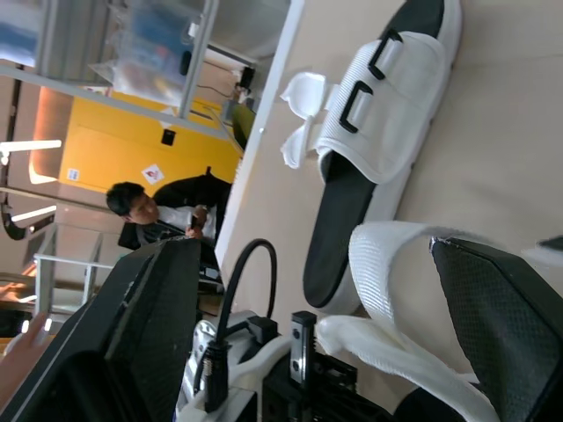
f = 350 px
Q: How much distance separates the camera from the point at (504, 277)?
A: 2.7 in.
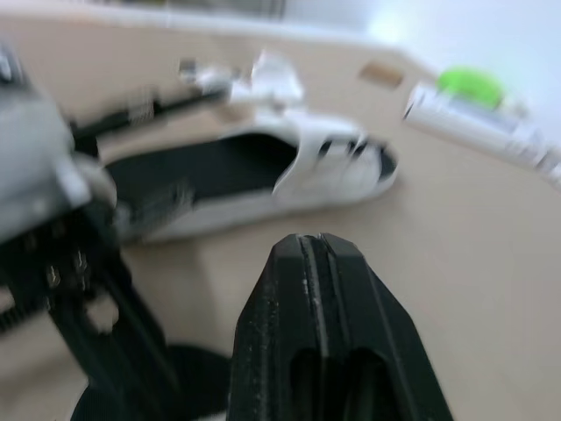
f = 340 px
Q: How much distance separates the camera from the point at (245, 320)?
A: 2.5 in.
